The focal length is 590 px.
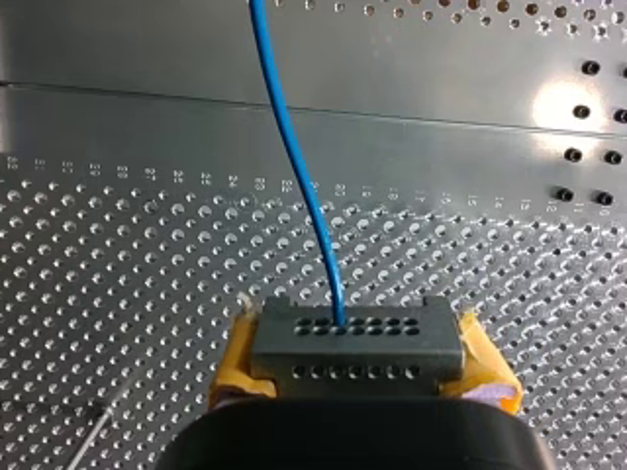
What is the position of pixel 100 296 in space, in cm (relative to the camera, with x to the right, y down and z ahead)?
(-16.6, 4.8, 47.2)

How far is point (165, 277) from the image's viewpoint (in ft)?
1.525

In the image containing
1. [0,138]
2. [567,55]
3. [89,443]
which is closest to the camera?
[567,55]

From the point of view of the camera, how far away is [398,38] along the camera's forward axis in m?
0.407

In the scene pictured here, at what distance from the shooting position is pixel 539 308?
0.459 metres

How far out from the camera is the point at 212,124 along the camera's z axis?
43.0 centimetres

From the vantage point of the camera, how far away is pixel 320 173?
0.436 metres

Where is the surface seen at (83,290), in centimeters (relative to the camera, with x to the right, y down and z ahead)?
(-17.9, 4.4, 47.2)

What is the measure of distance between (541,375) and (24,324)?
419 mm

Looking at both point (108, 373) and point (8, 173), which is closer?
point (8, 173)

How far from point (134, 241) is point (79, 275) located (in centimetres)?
5.2

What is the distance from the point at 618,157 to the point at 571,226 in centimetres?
5.9

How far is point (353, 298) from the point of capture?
0.463 meters

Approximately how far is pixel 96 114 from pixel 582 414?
45.1 centimetres

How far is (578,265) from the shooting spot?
0.447 meters

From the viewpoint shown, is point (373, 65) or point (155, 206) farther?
point (155, 206)

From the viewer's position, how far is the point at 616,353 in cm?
46.7

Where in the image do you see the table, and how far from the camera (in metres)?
(559,102), 0.414 metres
